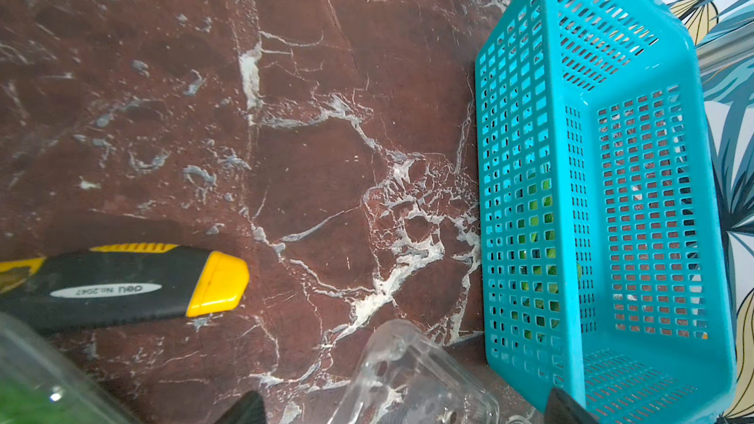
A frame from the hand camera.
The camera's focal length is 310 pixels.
Would it be wrong to say the teal basket located at (609, 316) is in the left half of the picture? -> yes
If you stood in front of the camera facing into its lens, which hand would be on the side of the teal basket located at (609, 316): right or left? -> left
